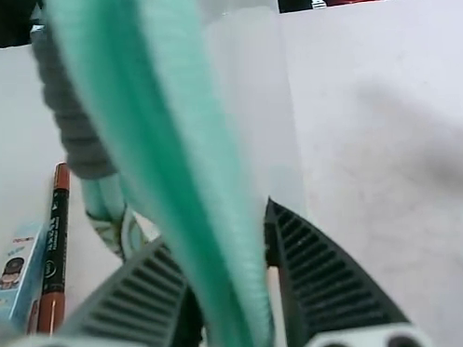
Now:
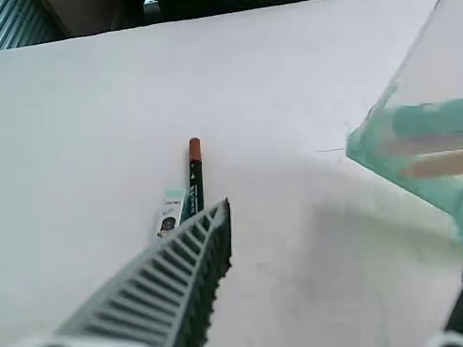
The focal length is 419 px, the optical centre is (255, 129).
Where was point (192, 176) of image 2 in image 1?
[54, 207]
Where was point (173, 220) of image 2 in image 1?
[21, 260]
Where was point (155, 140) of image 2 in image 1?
[13, 167]
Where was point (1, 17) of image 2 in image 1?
out of view
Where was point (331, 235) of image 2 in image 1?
hidden
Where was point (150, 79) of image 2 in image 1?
[17, 99]
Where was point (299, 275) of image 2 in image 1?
hidden
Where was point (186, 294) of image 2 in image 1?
on the gripper
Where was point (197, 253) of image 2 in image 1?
on the gripper
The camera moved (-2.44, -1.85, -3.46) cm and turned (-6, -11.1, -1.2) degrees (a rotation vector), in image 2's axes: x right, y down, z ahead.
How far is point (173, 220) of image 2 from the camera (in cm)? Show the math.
In image 1: (21, 260)
Lens distortion: small
With the camera's turn undone = (21, 260) rotated by (6, 11.1, 1.2) degrees = (121, 201)
Shift in x = 121 - 173 = -52 px
Pixels from centre = 121 - 255 = -134 px
Depth = (focal length * move right - pixels from centre * move ahead) / shift = (419 * (-2.44) - (-134) * (-3.46)) / (-52) = (-1022.36 - 463.64) / (-52) = -1486 / (-52) = 28.6 cm
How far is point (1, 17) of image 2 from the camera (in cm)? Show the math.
In image 1: out of view, so can't triangulate
Depth: about 89.6 cm
